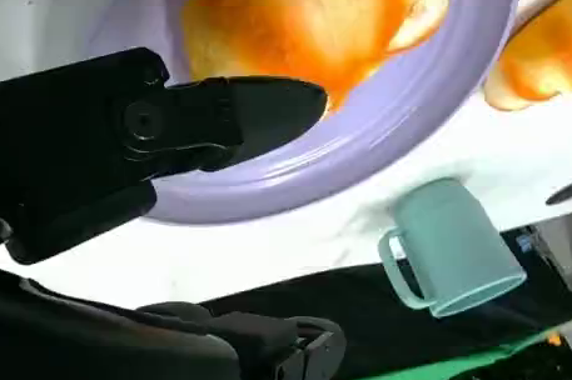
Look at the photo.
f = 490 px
Between the mug and the plate, the one more in the foreground is the plate.
In reality, the mug is 0.09m wide.
The distance from the mug at x=464, y=266 to the plate at x=403, y=104 is 0.17m.
